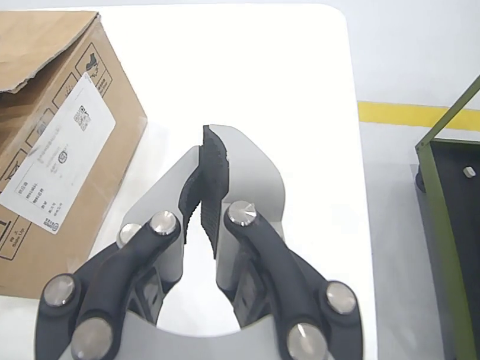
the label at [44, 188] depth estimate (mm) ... 231
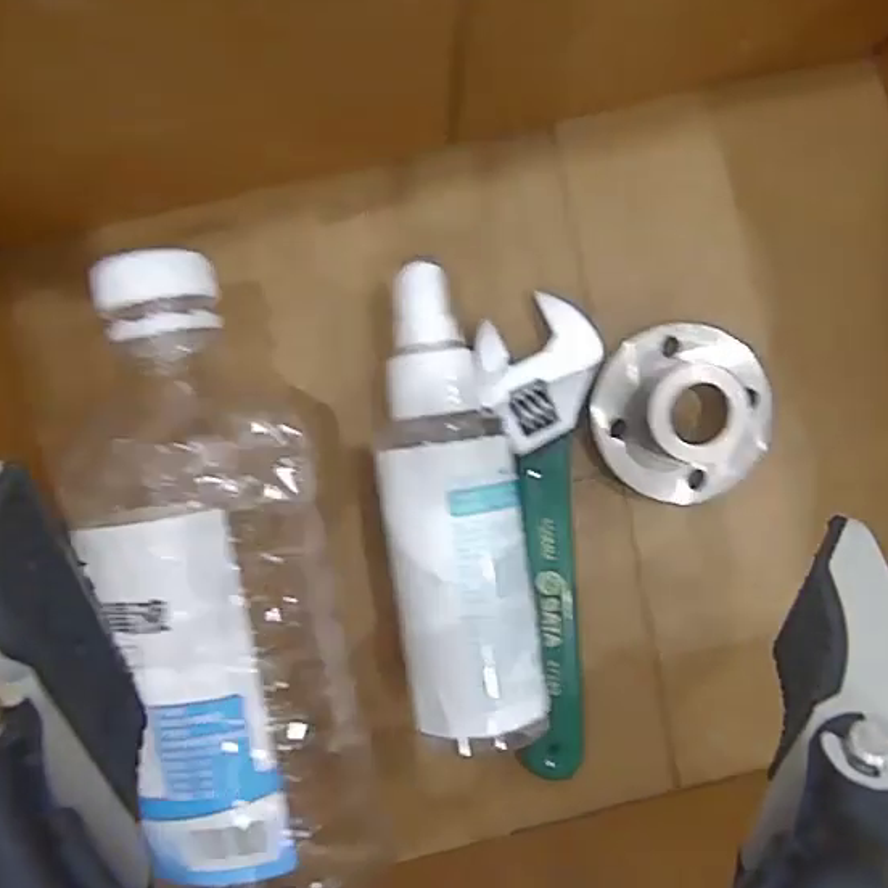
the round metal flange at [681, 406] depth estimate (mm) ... 243
